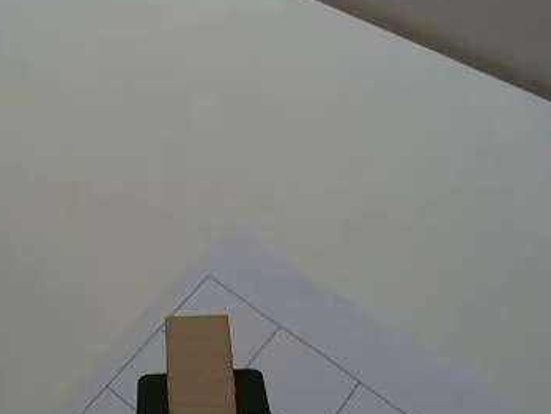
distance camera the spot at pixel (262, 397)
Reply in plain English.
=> The z-distance from the camera to the spot at pixel (262, 397) is 16.1 cm.
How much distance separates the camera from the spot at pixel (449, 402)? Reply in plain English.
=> The depth of the spot at pixel (449, 402) is 24.9 cm.
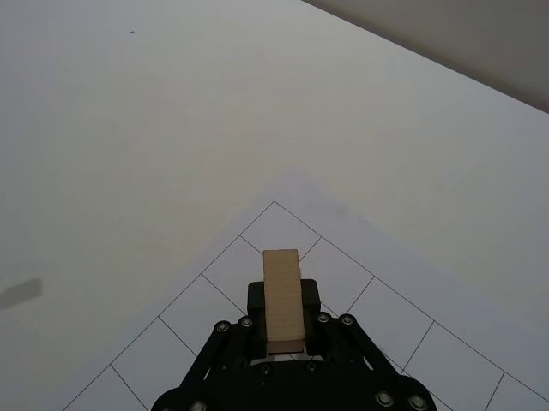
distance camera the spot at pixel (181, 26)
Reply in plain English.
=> The z-distance from the camera to the spot at pixel (181, 26) is 29.9 cm.
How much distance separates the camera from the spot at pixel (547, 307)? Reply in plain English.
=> The depth of the spot at pixel (547, 307) is 17.8 cm.
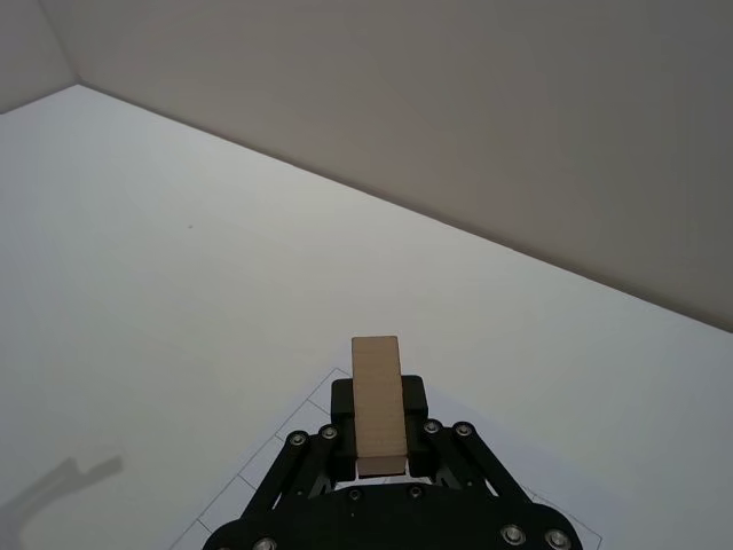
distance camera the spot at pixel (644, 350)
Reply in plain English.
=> The z-distance from the camera to the spot at pixel (644, 350) is 32.3 cm.
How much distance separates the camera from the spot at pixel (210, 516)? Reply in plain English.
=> The depth of the spot at pixel (210, 516) is 26.9 cm.
